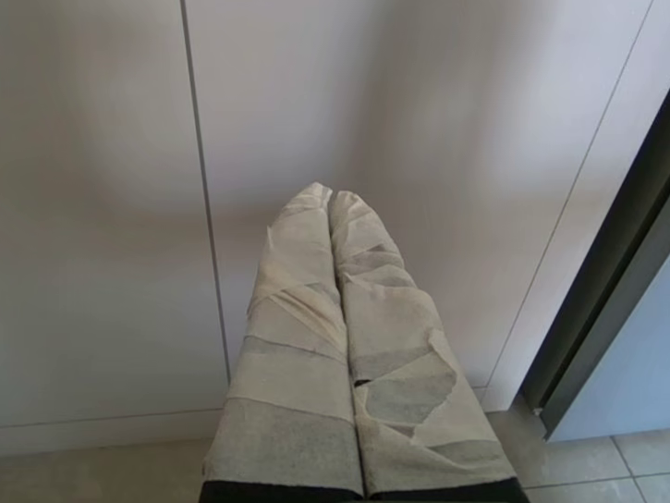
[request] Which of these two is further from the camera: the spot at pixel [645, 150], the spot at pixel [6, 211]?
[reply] The spot at pixel [645, 150]
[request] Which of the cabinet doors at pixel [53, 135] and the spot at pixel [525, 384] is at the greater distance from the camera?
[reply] The spot at pixel [525, 384]
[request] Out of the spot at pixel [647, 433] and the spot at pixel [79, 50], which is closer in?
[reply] The spot at pixel [79, 50]
